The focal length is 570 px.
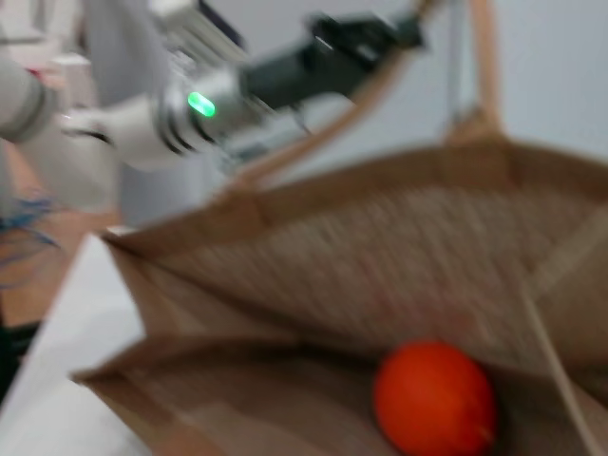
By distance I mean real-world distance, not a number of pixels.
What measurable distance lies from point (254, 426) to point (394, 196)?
0.19 m

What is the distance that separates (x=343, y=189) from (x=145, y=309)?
17.1cm

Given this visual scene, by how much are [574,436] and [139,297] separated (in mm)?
313

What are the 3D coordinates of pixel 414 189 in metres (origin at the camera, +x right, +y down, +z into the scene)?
(0.058, -0.022, 0.319)

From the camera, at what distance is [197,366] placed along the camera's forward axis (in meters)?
0.45

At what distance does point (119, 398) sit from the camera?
392mm

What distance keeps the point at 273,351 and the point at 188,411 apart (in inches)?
4.11

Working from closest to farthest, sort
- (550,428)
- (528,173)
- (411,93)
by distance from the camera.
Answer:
(528,173), (550,428), (411,93)

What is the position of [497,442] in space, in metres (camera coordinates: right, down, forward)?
(0.131, 0.149, 0.406)

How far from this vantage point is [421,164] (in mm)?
306

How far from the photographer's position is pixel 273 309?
1.488ft

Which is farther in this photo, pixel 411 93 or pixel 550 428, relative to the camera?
pixel 411 93

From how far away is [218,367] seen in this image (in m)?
0.45

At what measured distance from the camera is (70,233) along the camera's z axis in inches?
105.55

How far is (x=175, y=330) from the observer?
41.1 cm

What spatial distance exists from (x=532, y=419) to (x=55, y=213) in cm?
291.3

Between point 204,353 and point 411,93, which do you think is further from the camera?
point 411,93

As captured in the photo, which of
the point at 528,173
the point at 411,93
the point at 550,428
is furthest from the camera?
the point at 411,93

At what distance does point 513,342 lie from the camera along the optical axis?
0.38m

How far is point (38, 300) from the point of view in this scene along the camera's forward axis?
82.61 inches

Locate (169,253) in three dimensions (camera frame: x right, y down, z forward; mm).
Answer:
(-104, 18, 427)

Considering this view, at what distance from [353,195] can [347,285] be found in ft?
0.27

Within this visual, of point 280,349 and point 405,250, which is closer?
point 405,250
